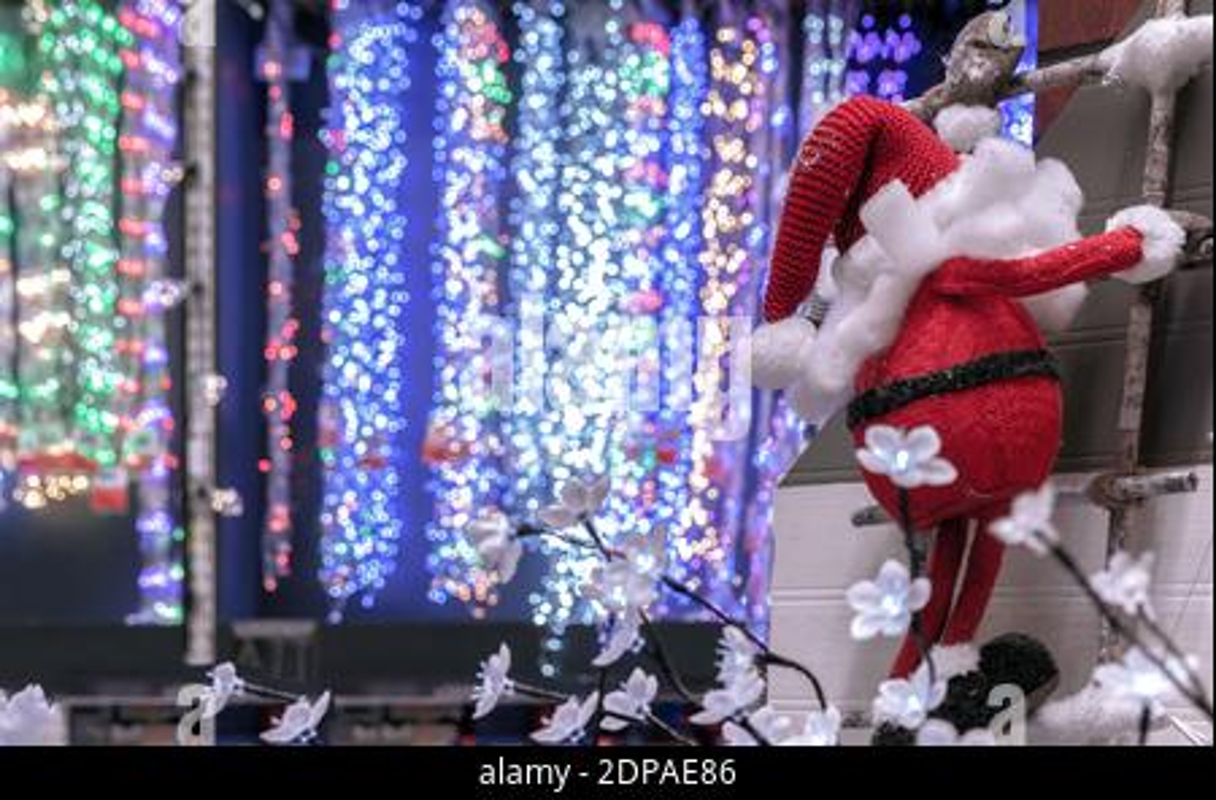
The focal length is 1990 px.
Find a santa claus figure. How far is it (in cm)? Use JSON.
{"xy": [939, 320], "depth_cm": 173.3}
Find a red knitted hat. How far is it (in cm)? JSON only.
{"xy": [847, 187], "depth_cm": 179.3}
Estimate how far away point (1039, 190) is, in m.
1.733
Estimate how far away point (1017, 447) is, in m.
1.696
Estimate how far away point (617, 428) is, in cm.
224.8
